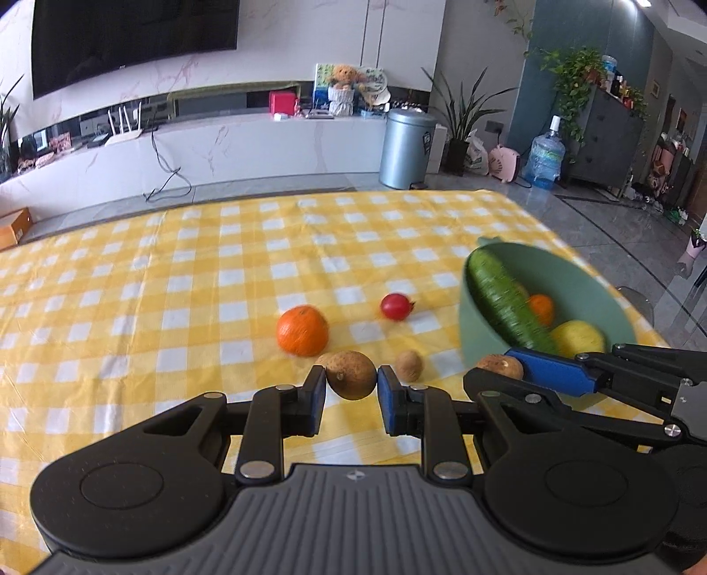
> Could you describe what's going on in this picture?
A black gripper reaches over a table covered with a yellow and white checked cloth, where an orange fruit, a small red item and some small round brown items are laid out. A green bowl of produce sits to the right, partly behind another dark mechanical part. Behind the table is a room with a marble-look wall, a wall-mounted screen, a grey bin and some plants.
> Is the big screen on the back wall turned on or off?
It looks turned off.
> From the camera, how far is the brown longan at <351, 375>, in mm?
That's 142mm.
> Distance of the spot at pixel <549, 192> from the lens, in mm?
It's 2111mm away.
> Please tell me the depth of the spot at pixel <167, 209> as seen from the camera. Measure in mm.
Roughly 1294mm from the viewpoint.
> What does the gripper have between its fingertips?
It has a small, round brown item that looks like a longan or a nut.
